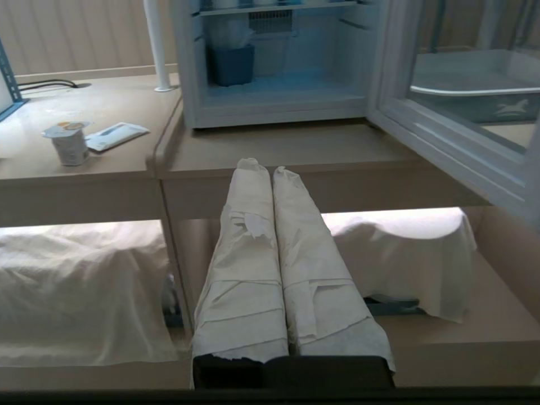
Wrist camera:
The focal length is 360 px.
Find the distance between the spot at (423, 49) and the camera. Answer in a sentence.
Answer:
The z-distance from the camera to the spot at (423, 49) is 0.591 meters.
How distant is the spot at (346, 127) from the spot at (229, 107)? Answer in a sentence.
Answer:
The actual distance between the spot at (229, 107) and the spot at (346, 127) is close to 0.226 meters.
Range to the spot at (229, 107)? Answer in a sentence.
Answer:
Looking through the camera, the spot at (229, 107) is about 0.685 meters away.
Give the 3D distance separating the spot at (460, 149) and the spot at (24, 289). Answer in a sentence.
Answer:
The actual distance between the spot at (460, 149) and the spot at (24, 289) is close to 0.961 meters.
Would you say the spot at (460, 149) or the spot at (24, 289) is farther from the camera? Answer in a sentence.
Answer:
Between the spot at (460, 149) and the spot at (24, 289), the greater distance from the camera belongs to the spot at (24, 289).
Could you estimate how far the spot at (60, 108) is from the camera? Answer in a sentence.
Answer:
In this image, the depth of the spot at (60, 108) is roughly 0.886 meters.
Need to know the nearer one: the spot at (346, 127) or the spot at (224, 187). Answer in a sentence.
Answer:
Looking at the spot at (346, 127) and the spot at (224, 187), what sits nearer the lens is the spot at (224, 187).
